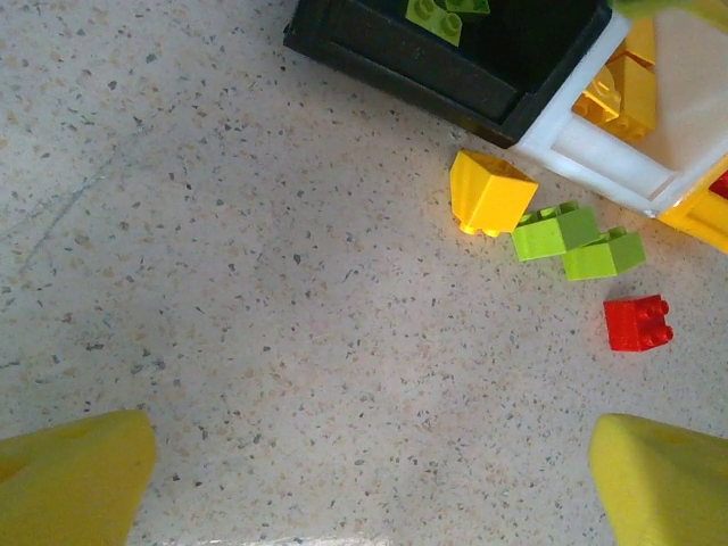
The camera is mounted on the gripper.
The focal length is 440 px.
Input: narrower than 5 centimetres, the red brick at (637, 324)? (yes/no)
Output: yes
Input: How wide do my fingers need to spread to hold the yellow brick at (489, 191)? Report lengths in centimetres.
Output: 4.2 centimetres
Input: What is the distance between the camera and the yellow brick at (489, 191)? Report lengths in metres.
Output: 0.212 metres
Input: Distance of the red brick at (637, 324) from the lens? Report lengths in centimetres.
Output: 26.5 centimetres
